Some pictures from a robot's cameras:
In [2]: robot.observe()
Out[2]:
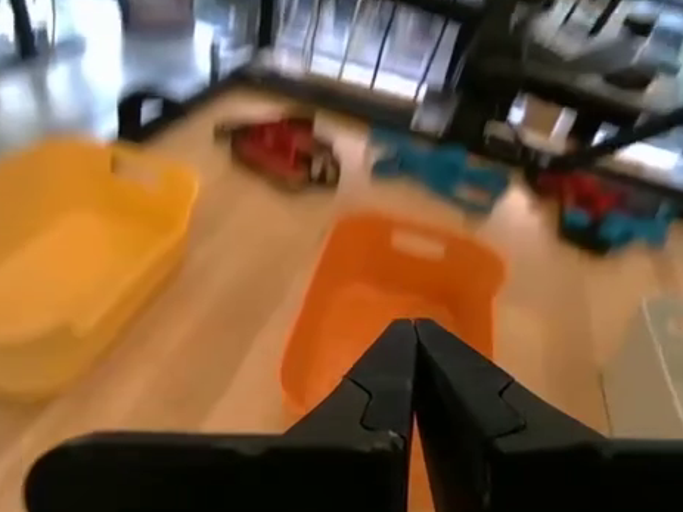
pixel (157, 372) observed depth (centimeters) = 33.7
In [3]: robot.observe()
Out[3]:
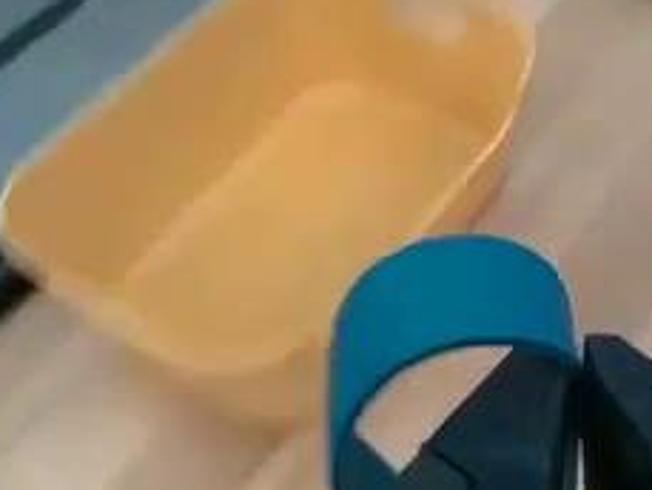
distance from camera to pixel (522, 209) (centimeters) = 42.3
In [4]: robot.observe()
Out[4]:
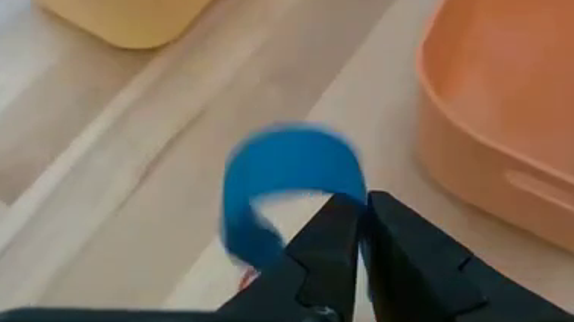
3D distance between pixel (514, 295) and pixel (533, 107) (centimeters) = 22.1
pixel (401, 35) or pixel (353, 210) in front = pixel (353, 210)
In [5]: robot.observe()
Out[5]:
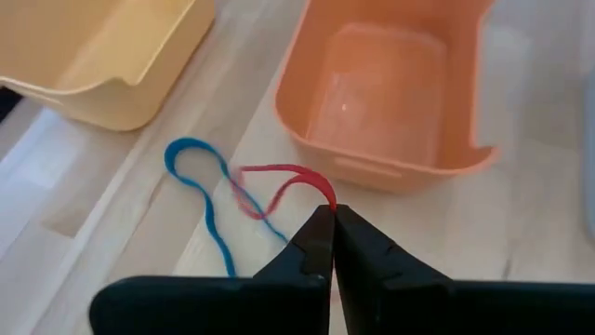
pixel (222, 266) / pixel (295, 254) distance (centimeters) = 18.2
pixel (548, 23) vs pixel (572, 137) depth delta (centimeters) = 5.2
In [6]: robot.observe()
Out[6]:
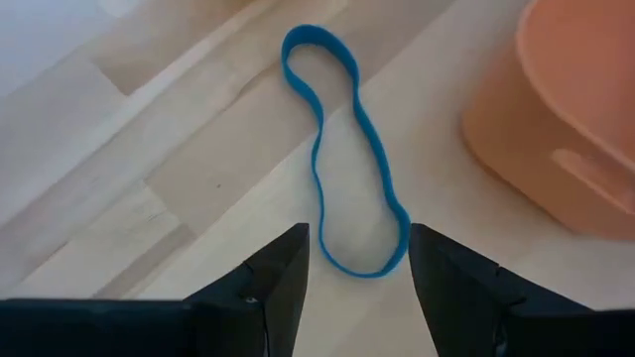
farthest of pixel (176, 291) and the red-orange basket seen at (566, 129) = pixel (176, 291)
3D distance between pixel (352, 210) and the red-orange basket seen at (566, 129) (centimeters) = 10.6
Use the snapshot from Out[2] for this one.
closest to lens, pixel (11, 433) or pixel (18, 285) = pixel (11, 433)
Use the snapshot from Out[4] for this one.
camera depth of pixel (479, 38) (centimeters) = 27.2
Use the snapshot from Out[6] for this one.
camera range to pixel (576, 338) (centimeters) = 3.7
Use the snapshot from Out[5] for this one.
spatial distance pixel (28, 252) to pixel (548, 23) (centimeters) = 53.8
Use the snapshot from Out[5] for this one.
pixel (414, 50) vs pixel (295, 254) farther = pixel (414, 50)
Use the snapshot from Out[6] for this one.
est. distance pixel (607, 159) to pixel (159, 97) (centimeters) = 22.0
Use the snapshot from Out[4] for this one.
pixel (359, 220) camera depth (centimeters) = 9.4
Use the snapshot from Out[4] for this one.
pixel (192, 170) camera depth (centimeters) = 24.9
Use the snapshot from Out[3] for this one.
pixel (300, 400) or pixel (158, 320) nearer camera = pixel (300, 400)
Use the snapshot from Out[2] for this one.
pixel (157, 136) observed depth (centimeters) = 57.8
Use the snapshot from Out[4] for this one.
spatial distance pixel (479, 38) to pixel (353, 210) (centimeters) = 21.5
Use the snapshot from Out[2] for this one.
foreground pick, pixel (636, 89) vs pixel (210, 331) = pixel (210, 331)
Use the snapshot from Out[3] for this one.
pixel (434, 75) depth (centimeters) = 44.1
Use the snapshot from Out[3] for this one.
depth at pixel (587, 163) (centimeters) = 43.3
